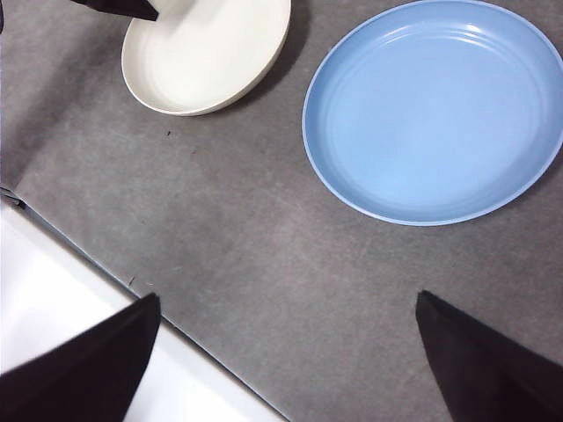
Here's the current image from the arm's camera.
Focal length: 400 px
Q1. Left of the end effector or right of it, where's the white strip at pixel (52, 299)?
A1. left

Q2. What advance is still needed to bring the fingertips level with the white strip at pixel (52, 299) in cm? Number only.
A2. 24.4

